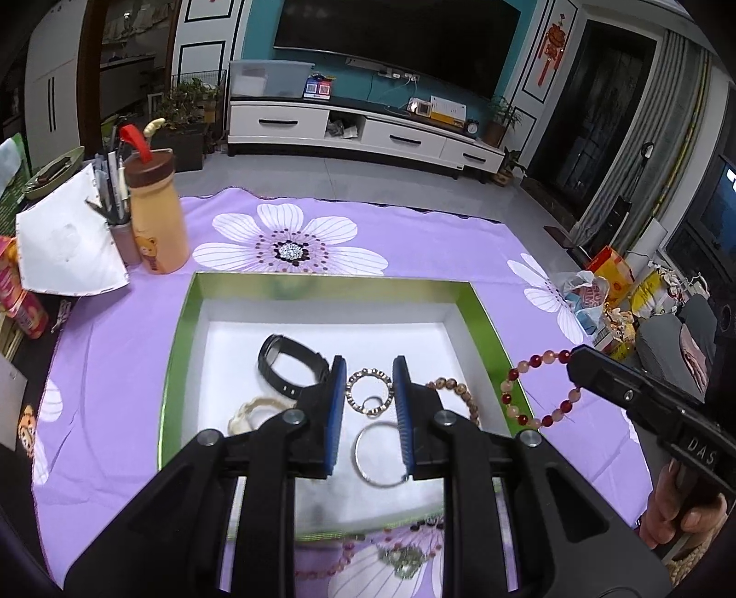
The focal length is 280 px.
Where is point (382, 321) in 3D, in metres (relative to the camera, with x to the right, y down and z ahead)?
(0.016, 0.033, 0.313)

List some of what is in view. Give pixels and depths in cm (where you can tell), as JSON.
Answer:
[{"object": "open green box", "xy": [177, 350], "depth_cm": 17.0}, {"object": "cream bracelet", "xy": [249, 412]}, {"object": "purple flowered cloth", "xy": [115, 350]}, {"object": "pink bead bracelet", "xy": [331, 568]}, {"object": "silver trinket", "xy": [400, 559]}, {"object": "yellow bottle", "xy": [157, 216], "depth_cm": 24.1}]

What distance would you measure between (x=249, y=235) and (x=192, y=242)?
86 millimetres

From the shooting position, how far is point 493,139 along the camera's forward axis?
1.99m

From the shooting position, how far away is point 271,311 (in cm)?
26.6

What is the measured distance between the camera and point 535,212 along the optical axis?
7.003 feet

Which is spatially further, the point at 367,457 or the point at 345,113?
the point at 345,113

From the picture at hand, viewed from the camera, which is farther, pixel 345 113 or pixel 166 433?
pixel 345 113

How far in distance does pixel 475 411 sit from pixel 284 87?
5.845 ft

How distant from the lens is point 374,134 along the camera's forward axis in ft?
5.36

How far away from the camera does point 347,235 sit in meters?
0.42

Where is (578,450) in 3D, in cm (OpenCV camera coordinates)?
(27.4, 20.6, 24.5)

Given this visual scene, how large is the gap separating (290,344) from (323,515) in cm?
15.9

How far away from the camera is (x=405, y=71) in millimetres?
1538

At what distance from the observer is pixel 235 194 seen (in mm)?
414

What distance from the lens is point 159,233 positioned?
0.25 meters

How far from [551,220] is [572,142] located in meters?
1.06

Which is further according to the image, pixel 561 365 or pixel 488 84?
pixel 488 84
